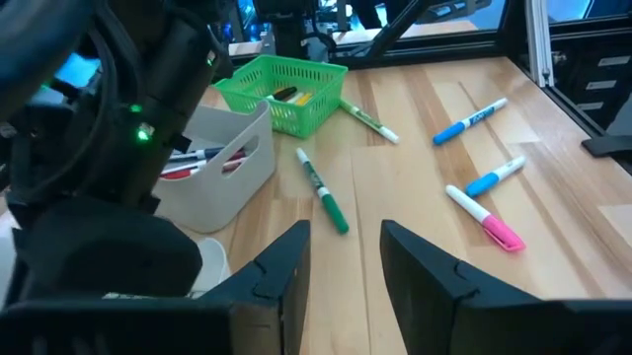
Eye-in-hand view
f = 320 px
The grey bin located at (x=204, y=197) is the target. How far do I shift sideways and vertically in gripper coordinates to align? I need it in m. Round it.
Left by 0.11 meters, down by 0.05 meters

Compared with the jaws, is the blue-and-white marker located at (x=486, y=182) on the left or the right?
Right

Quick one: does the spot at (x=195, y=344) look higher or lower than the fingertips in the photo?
Lower

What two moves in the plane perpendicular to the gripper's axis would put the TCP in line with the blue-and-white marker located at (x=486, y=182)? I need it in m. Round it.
Right by 0.16 meters, down by 0.05 meters

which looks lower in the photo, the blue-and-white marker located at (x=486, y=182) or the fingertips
The fingertips

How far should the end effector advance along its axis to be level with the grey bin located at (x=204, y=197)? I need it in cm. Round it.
16 centimeters

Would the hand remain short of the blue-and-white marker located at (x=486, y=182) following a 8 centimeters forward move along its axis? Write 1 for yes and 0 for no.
1

